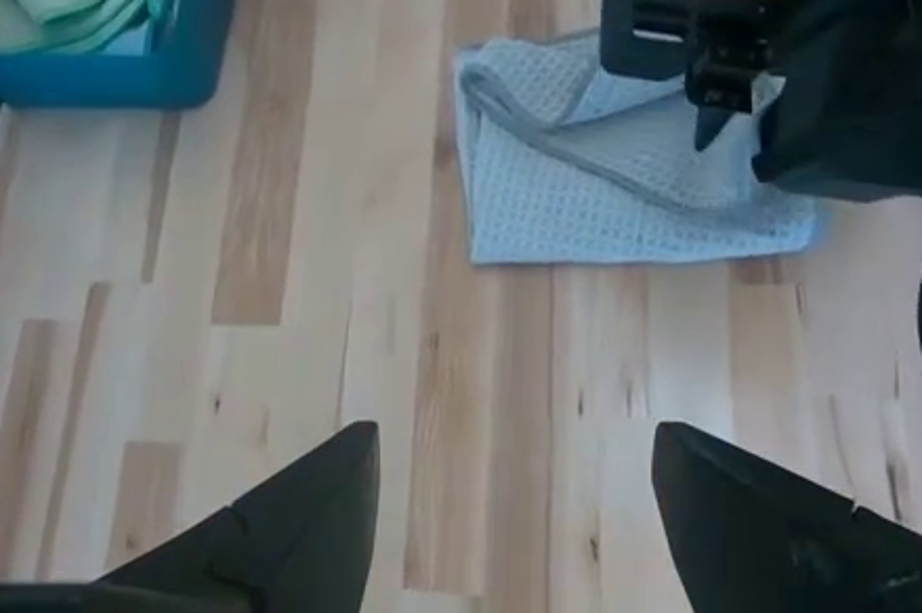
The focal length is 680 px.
Before approaching the blue bin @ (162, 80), the arm must first move eight inches left and two inches up.
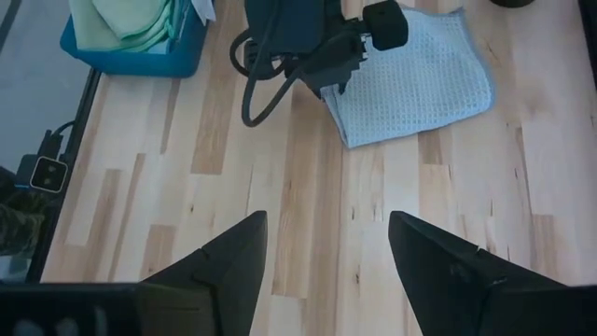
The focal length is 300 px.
Before approaching the blue cloth @ (422, 85), the arm must first move six inches right and one inch up.
